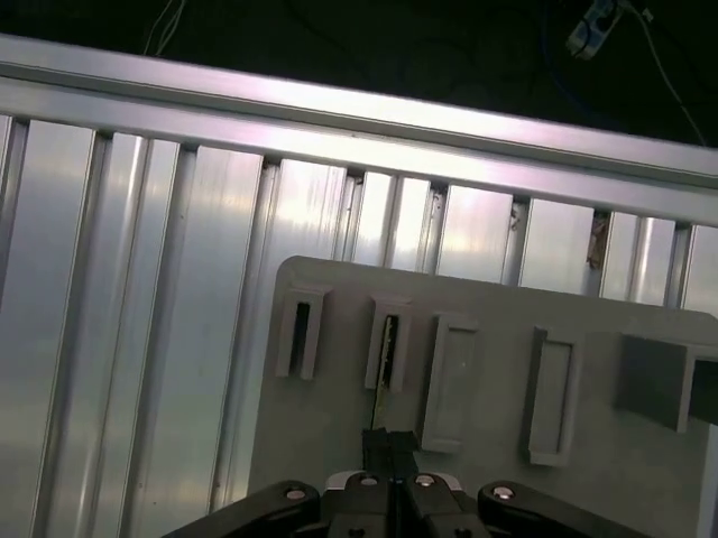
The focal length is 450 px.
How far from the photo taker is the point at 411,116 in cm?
20.9

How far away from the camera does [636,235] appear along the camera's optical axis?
8.35 inches

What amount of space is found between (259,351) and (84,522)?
0.378 feet

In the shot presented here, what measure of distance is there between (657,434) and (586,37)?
1.13 meters

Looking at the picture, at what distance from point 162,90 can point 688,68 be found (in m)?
1.29

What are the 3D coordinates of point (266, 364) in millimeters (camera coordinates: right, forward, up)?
(-41, 202, -41)

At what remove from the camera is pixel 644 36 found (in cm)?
105.2

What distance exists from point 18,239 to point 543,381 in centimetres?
24.9

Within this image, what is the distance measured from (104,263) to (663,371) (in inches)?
9.71

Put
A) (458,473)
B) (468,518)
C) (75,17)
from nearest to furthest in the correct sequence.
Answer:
(468,518) < (458,473) < (75,17)

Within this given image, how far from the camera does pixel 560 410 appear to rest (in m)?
0.19

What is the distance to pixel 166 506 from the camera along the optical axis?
0.677 feet

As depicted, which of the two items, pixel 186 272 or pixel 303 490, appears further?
pixel 186 272

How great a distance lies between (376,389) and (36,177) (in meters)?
0.19

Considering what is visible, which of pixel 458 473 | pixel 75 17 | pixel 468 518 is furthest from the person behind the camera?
pixel 75 17

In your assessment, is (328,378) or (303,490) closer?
(303,490)

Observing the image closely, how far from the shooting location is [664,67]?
3.456ft

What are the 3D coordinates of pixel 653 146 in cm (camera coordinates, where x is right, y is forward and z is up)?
(14.2, 21.1, 6.2)

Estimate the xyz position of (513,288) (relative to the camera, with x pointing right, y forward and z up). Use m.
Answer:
(0.071, 0.202, -0.006)

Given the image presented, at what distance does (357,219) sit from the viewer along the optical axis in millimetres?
211

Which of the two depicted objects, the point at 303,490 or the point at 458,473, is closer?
the point at 303,490

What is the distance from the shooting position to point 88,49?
20.6 cm

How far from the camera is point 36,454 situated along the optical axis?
0.672 ft
